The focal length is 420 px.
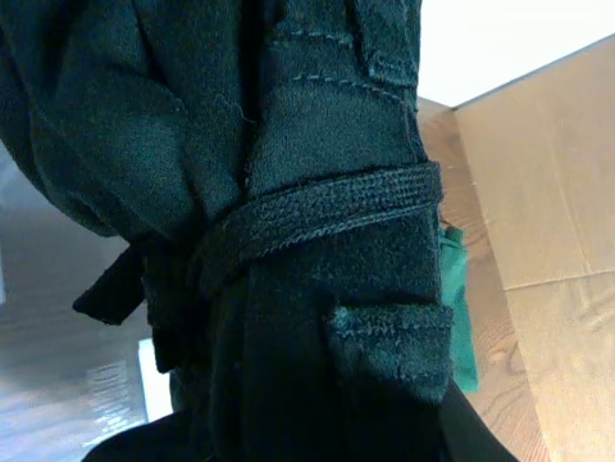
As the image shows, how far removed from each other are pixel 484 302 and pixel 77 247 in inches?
28.02

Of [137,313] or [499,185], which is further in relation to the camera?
[499,185]

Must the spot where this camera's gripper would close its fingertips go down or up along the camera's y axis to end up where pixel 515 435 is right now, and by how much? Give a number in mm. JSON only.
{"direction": "down", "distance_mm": 358}

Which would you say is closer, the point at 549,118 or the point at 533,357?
the point at 549,118

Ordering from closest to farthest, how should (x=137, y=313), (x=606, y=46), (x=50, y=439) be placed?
(x=50, y=439) → (x=137, y=313) → (x=606, y=46)

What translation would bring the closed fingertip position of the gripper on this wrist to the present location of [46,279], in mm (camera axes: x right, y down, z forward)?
(-176, -3, 189)

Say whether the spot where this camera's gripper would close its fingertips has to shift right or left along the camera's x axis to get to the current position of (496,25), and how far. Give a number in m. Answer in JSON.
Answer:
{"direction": "right", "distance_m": 0.286}

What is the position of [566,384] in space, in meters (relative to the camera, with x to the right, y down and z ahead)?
(0.536, 0.317, 0.806)

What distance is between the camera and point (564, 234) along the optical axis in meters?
0.779

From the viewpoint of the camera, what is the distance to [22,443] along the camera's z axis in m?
0.255

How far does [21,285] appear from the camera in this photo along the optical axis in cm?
27.4

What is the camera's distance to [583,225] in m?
0.754

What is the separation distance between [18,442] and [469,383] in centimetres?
55.5

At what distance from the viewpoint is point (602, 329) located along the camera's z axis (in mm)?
752

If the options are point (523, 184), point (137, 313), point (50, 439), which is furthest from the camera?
point (523, 184)

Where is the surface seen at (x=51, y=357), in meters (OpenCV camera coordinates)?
(-0.159, 0.079, 0.275)

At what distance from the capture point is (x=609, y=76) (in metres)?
0.695

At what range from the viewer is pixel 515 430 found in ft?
2.480

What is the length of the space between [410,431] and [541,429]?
39.78 inches

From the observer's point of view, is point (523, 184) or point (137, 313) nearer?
point (137, 313)

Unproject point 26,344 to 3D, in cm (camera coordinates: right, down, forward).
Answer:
(-17.0, 6.9, 26.8)

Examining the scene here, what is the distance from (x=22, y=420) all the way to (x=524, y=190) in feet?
2.802

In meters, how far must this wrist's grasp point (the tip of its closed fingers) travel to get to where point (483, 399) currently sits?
0.711

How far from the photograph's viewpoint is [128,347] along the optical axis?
0.307 m

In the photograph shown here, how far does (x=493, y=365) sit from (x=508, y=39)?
22.78 inches

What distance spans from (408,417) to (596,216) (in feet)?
2.820

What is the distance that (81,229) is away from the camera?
304 millimetres
